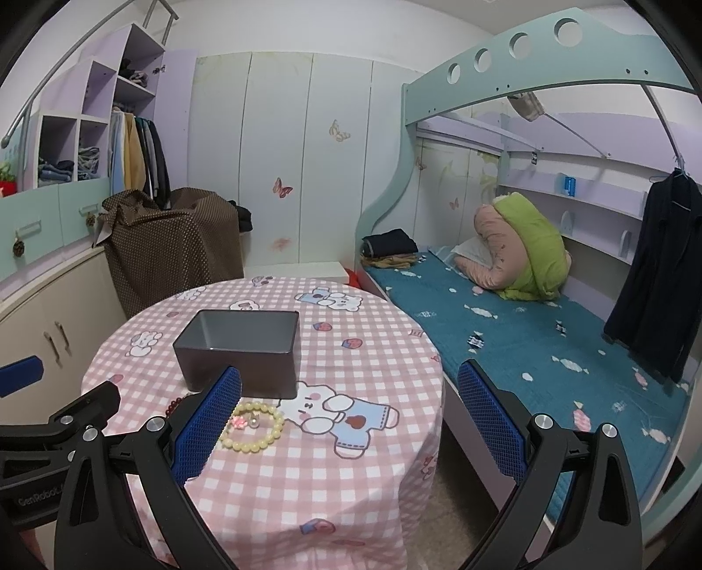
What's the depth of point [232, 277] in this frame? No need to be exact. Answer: About 125 centimeters.
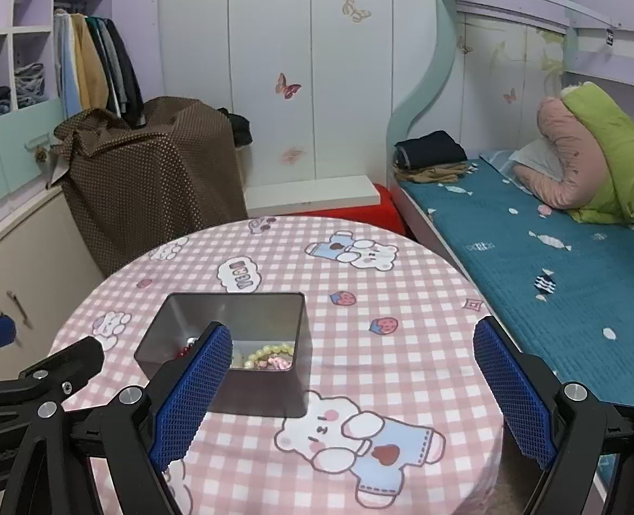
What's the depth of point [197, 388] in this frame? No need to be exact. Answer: About 9 centimeters.
